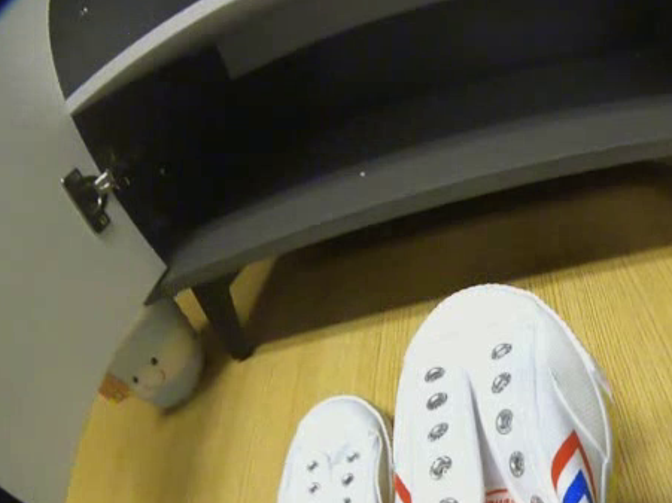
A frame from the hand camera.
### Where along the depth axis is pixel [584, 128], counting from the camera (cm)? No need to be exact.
around 29cm

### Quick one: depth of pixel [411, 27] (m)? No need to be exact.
around 0.53m

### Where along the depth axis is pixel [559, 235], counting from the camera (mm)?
around 397mm

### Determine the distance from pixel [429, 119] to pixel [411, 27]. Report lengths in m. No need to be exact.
around 0.20m

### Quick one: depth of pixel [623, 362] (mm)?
around 263mm

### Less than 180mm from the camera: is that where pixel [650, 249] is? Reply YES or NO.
NO

